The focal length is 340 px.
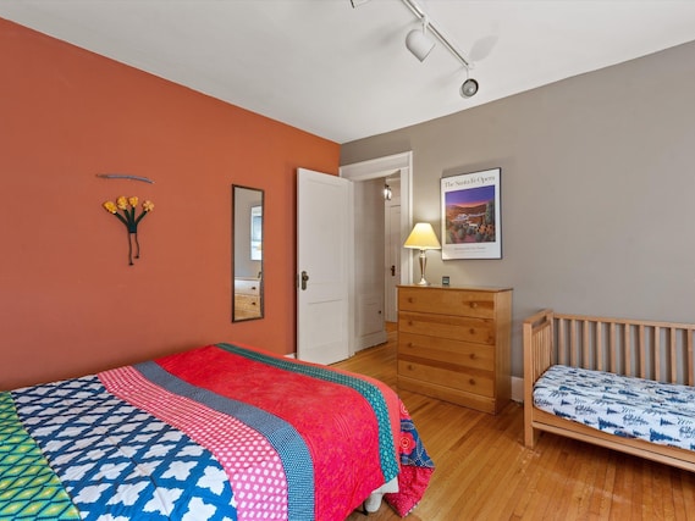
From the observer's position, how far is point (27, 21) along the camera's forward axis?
2075mm

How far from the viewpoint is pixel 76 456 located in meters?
1.08

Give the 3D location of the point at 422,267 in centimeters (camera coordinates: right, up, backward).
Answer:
(73, -7, -334)

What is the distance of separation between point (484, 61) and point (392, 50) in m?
0.68

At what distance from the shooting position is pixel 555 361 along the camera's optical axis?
270 centimetres

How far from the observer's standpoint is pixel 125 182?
249 cm

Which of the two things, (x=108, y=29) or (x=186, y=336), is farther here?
(x=186, y=336)

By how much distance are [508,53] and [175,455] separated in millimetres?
2904

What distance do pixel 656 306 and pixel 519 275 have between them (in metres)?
0.88

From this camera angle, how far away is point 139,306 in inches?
101

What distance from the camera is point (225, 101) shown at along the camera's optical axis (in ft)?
10.2

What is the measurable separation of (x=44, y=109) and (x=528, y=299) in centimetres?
367

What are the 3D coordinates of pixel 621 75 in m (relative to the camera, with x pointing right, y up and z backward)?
(1.95, 1.32, -2.42)

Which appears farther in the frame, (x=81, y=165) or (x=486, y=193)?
(x=486, y=193)

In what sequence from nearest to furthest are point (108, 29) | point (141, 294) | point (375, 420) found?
point (375, 420) < point (108, 29) < point (141, 294)

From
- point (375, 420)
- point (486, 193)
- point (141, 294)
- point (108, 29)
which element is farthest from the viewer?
point (486, 193)

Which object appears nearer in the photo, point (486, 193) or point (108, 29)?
point (108, 29)

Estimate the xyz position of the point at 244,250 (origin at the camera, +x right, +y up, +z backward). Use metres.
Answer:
(-0.96, 0.09, -3.23)

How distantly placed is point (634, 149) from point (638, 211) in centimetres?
44

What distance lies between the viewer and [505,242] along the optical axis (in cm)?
294

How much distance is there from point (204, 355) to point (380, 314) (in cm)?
299

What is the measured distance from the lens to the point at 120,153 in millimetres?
2476

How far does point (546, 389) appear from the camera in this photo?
2117 mm
